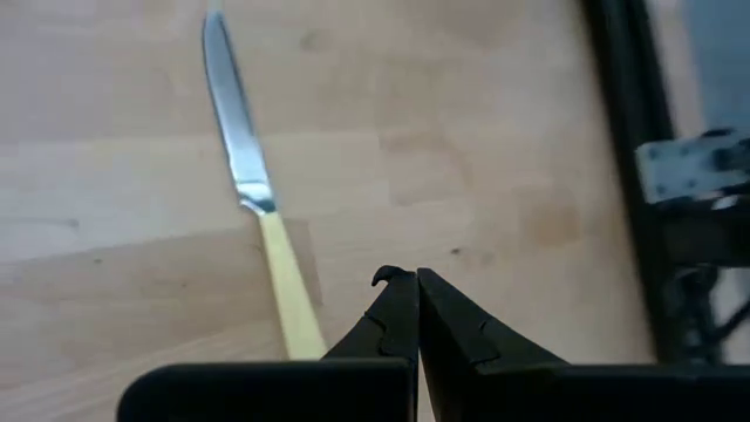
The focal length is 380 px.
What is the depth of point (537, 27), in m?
0.31
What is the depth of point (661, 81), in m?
0.35
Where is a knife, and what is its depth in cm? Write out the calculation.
Position in the image: (302, 339)
Endpoints: (237, 192), (269, 182)
Apparent size = sqrt((269 - 237)**2 + (192 - 182)**2) = 34 px
True size ~ 1.6 cm
Depth = focal length * true size / apparent size = 380 * 1.6 / 34 = 17.9 cm
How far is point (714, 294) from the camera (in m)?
0.36
